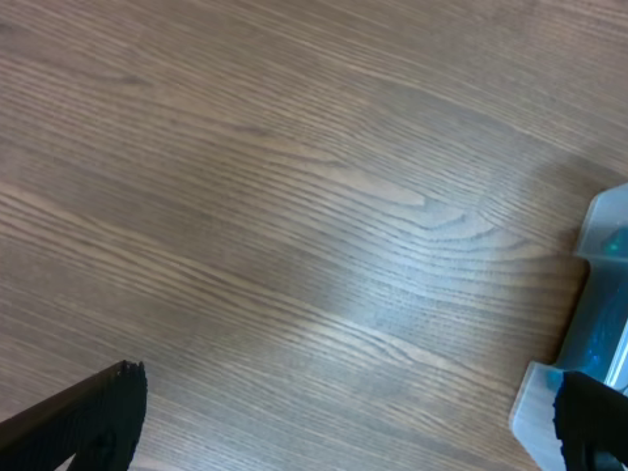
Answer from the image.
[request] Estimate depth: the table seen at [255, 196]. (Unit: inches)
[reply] Maybe 14.3 in.
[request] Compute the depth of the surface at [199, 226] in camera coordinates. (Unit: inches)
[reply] It's 14.2 in away.
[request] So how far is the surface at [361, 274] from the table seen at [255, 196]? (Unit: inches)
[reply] It comes to 4.4 in.
